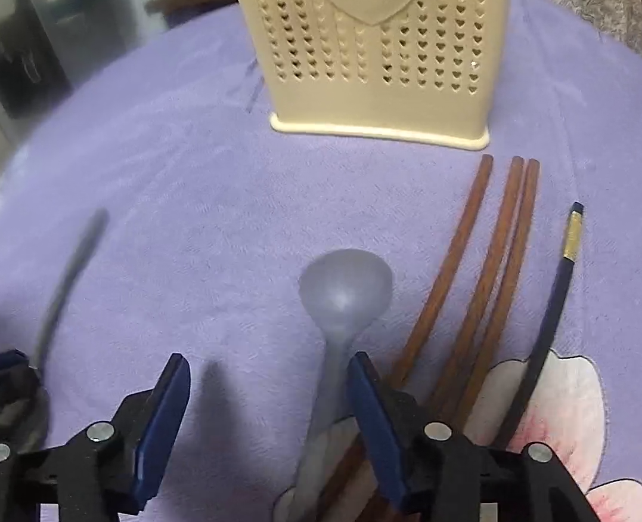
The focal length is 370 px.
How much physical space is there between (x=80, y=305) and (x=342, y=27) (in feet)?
0.62

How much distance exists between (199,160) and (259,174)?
44mm

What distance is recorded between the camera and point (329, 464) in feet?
0.36

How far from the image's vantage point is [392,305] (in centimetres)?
14.2

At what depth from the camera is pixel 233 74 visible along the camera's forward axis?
26.9cm

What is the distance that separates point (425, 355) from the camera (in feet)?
0.42

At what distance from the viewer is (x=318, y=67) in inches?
6.85

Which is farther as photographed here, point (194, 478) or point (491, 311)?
point (491, 311)

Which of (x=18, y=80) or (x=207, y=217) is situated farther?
(x=18, y=80)

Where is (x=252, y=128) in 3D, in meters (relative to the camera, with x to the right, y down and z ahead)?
(-0.042, -0.084, 0.219)

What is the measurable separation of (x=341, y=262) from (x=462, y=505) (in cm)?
11.3

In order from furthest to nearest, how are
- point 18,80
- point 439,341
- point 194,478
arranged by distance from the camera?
point 18,80, point 439,341, point 194,478

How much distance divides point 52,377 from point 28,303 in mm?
57

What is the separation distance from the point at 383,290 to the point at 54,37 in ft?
3.06

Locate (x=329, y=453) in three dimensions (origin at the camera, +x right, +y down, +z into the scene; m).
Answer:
(0.005, 0.065, 0.112)

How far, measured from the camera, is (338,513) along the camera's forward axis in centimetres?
9.9

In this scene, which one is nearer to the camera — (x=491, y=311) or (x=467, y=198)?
(x=491, y=311)

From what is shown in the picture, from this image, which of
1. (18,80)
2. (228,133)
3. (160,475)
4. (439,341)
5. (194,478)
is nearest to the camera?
(160,475)

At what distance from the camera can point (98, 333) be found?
145 mm

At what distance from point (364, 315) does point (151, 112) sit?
9.22 inches

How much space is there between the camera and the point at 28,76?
62.5cm

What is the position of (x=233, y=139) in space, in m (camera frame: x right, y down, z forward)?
(-0.053, -0.076, 0.214)

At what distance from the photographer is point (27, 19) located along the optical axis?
0.48m
